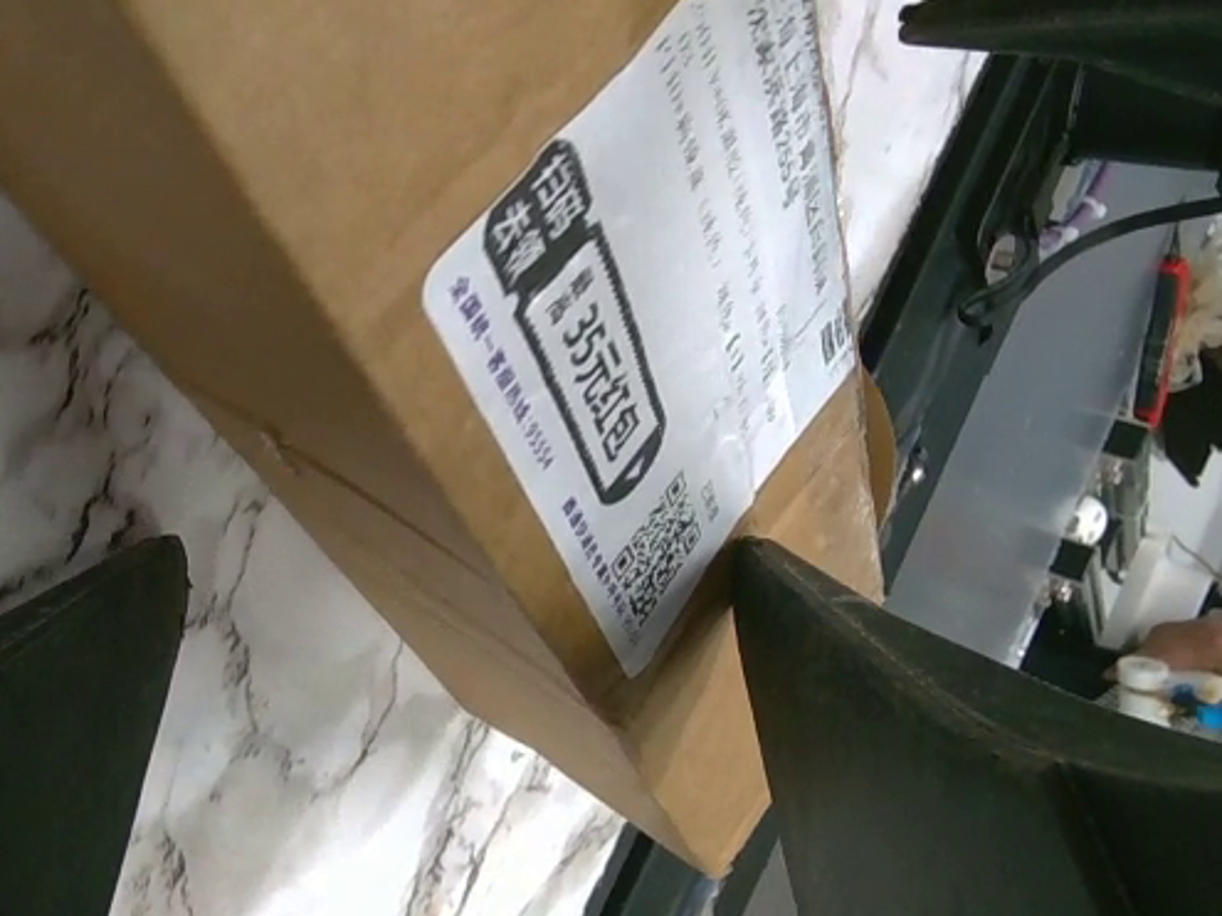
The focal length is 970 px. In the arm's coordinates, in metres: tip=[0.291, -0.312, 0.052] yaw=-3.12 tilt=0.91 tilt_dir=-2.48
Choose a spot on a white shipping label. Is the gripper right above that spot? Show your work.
White shipping label: at (638, 314)
Going straight down, the gripper lands at: (451, 560)
Offset right in the picture ≈ -0.006 m (measured in the arm's xy plane; from this camera angle, the point appears right of the landing spot)
Offset up in the picture ≈ 0.047 m
Picture right, in the arm's axes = (cos(yaw), sin(yaw)) = (cos(-3.12), sin(-3.12)) = (-1.000, -0.022)
Picture up, in the arm's axes = (-sin(yaw), cos(yaw)) = (0.022, -1.000)
Move = offset right × picture right + offset up × picture up = -0.006 × (-1.000, -0.022) + 0.047 × (0.022, -1.000) = (0.007, -0.047) m
Goal = tip + move = (0.291, -0.312) + (0.007, -0.047) = (0.298, -0.359) m
Distance to move = √(0.007² + (-0.047)²) = 0.048 m
Lined up (within 0.02 m)? 0.048 ≥ 0.02, so no
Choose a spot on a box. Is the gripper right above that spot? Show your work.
Box: at (467, 228)
Going straight down, the gripper lands at: (451, 560)
Offset right in the picture ≈ -0.031 m
Offset up in the picture ≈ 0.060 m
Picture right, in the arm's axes = (cos(yaw), sin(yaw)) = (cos(-3.12), sin(-3.12)) = (-1.000, -0.022)
Picture up, in the arm's axes = (-sin(yaw), cos(yaw)) = (0.022, -1.000)
Move = offset right × picture right + offset up × picture up = -0.031 × (-1.000, -0.022) + 0.060 × (0.022, -1.000) = (0.032, -0.059) m
Goal = tip + move = (0.291, -0.312) + (0.032, -0.059) = (0.323, -0.371) m
Distance to move = √(0.032² + (-0.059)²) = 0.067 m
Lined up (within 0.02 m)? 0.067 ≥ 0.02, so no
